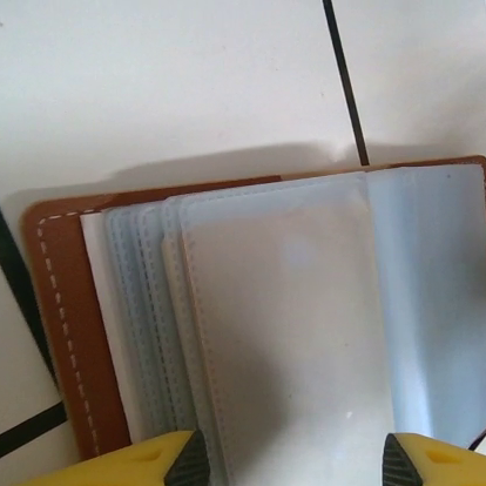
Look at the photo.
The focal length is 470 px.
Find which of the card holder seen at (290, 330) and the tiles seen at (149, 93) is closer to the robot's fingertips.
the card holder
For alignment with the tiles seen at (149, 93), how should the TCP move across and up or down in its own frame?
31 mm left, 65 mm up
